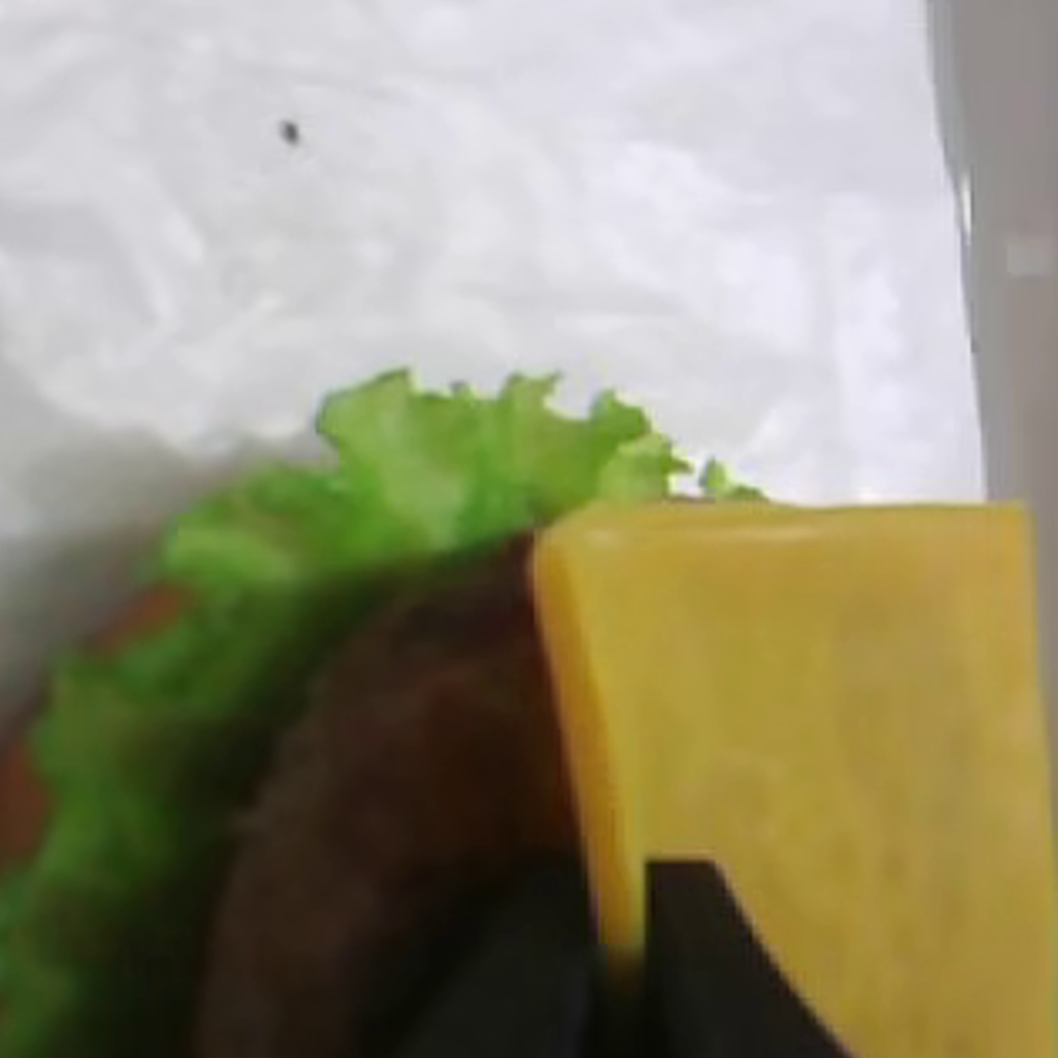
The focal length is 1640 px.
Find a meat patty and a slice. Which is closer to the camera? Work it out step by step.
Meat patty: pixel (357, 881), depth ≈ 11.6 cm
Slice: pixel (827, 743), depth ≈ 14.6 cm
Comparison: 11.6 < 14.6
Answer: meat patty
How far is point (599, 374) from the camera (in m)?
0.187
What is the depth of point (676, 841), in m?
0.126
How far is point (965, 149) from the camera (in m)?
0.232
